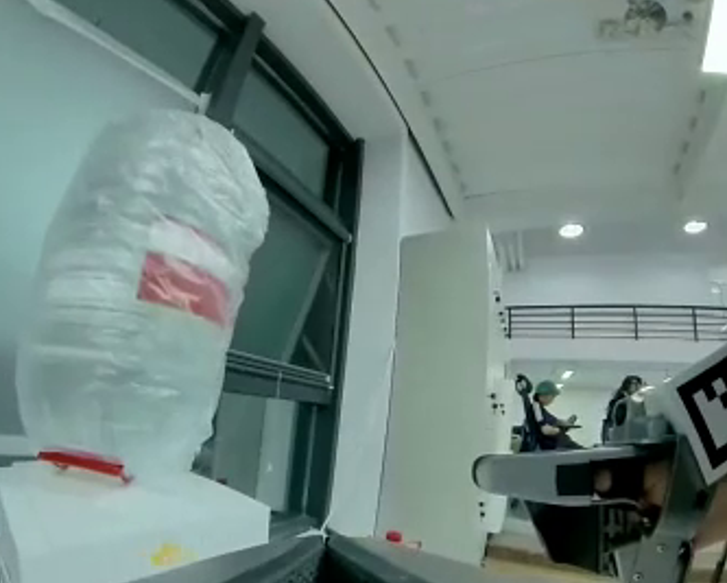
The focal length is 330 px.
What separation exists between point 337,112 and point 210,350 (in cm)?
201.3

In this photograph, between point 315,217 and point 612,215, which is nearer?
point 315,217

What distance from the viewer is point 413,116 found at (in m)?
2.20

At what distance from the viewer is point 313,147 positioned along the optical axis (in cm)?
199.7

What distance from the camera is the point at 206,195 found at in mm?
375

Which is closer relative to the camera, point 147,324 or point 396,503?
point 147,324

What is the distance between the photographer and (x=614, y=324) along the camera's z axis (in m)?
6.83

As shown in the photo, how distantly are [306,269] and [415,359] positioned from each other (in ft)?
2.42

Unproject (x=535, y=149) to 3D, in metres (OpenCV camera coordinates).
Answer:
(1.390, -1.195, 2.600)

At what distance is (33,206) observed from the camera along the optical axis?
2.071 ft

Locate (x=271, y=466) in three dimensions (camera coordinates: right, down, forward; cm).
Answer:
(-47.3, 89.9, 150.1)

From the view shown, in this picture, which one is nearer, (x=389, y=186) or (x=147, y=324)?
(x=147, y=324)

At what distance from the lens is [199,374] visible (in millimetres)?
353

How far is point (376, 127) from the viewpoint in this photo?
2.13 m

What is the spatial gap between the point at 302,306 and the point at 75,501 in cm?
153.1

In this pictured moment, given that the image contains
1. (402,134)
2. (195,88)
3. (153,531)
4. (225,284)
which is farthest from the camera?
(402,134)

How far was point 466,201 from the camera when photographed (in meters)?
3.30

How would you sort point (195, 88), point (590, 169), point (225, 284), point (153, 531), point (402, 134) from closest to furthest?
point (153, 531), point (225, 284), point (195, 88), point (402, 134), point (590, 169)

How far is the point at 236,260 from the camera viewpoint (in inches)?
16.98

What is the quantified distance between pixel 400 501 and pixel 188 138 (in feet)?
4.91

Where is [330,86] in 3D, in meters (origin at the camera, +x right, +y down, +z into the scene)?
(-0.160, -1.183, 1.834)

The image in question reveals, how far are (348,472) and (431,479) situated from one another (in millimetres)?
414

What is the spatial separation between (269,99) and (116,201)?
166.9cm
